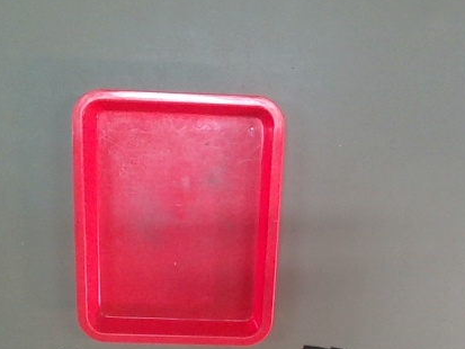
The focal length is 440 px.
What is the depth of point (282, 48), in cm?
55.3
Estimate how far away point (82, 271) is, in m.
0.574
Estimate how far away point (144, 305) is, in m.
0.612
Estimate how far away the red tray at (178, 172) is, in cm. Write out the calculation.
True span ≈ 32.8 cm
Opposite edges: (168, 342), (179, 94)
Apparent span = √((179 - 168)² + (342 - 94)²) = 248 px
Depth = focal length · true span / apparent span = 440 · 32.8 / 248 = 58.2 cm
